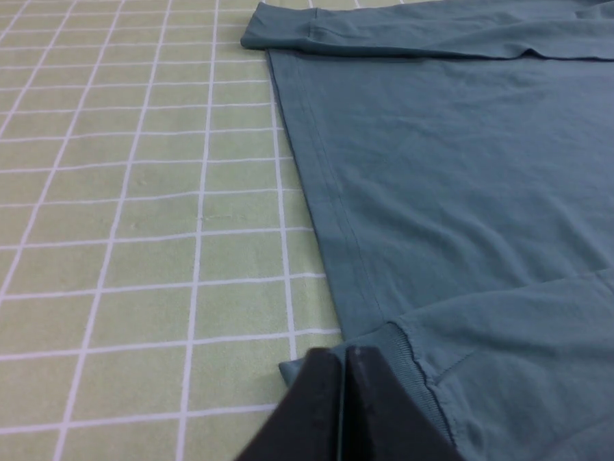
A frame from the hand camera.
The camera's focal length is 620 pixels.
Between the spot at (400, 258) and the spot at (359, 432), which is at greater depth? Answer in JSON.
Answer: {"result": "spot at (400, 258)"}
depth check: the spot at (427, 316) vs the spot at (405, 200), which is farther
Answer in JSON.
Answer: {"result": "spot at (405, 200)"}
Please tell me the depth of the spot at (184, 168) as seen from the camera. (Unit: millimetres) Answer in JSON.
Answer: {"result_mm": 407}
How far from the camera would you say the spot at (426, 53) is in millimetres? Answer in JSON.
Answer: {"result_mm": 532}
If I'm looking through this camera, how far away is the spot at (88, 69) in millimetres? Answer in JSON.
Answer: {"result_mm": 523}
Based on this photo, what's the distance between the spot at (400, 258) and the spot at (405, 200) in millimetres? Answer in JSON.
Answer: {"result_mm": 55}
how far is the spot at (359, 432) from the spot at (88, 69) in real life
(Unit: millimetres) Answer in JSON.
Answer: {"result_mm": 497}
